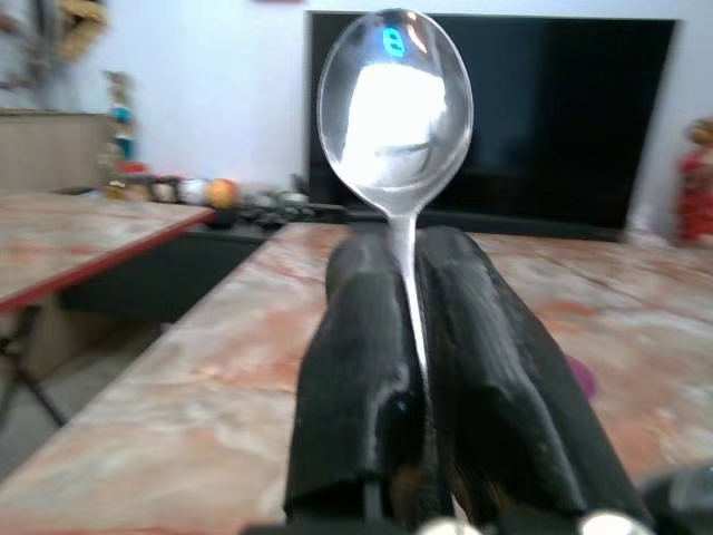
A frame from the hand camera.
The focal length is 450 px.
Operator: What's the camera's distance to pixel (621,377)? (Unit: m)
Robot: 0.417
Operator: Estimate how far from the lens pixel (701,486) is. (Unit: m)
Robot: 0.243
Operator: What's the distance to pixel (267,409) from the camera position? (Unit: m)
Robot: 0.358
